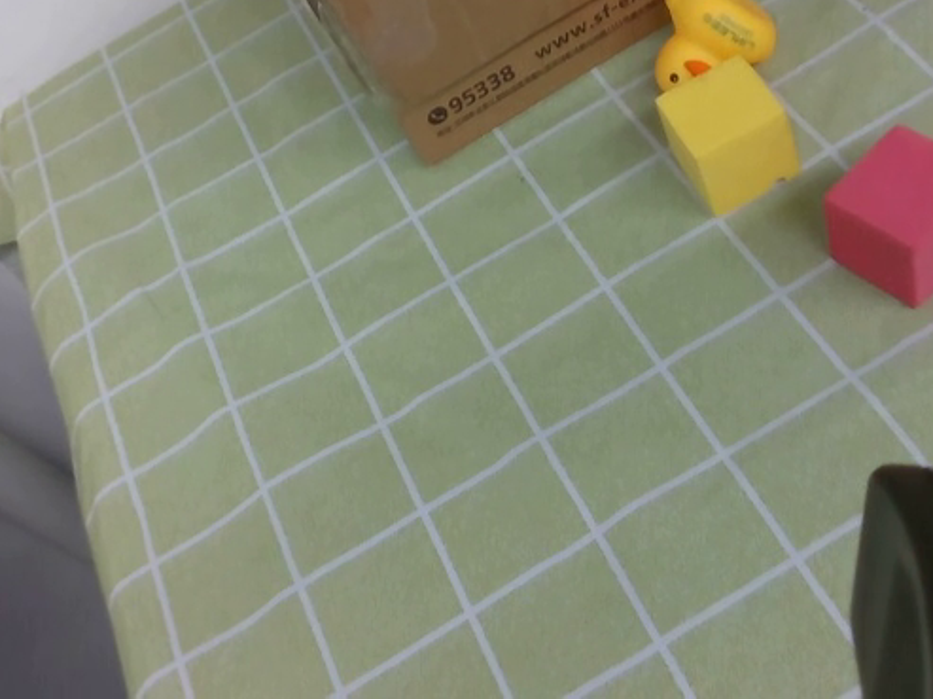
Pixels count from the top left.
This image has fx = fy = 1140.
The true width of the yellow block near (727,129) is 44 millimeters.
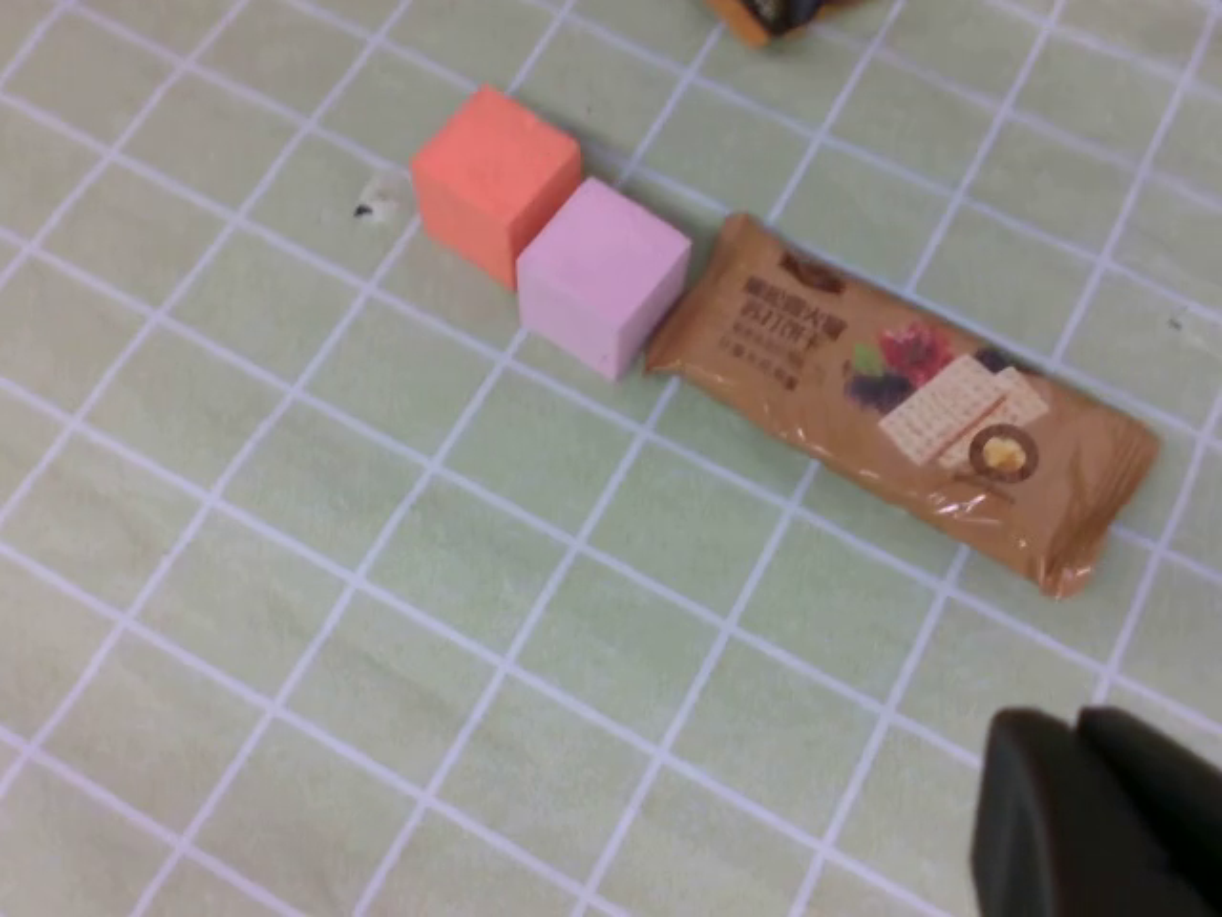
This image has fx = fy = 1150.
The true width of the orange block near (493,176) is 40 millimeters.
